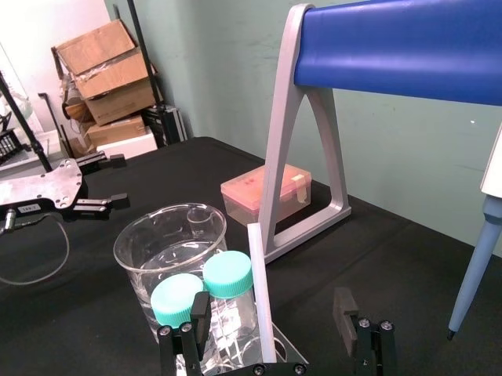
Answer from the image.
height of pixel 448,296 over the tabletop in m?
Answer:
0.000 m
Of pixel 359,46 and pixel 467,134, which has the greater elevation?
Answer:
Pixel 359,46
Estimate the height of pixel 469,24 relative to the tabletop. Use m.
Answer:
0.248 m
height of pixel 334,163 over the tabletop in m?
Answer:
0.088 m
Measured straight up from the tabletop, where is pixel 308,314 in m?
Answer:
0.000 m
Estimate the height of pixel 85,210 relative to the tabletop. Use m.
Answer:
0.101 m
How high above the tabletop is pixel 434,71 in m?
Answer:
0.221 m
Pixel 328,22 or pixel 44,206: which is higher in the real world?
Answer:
Pixel 328,22
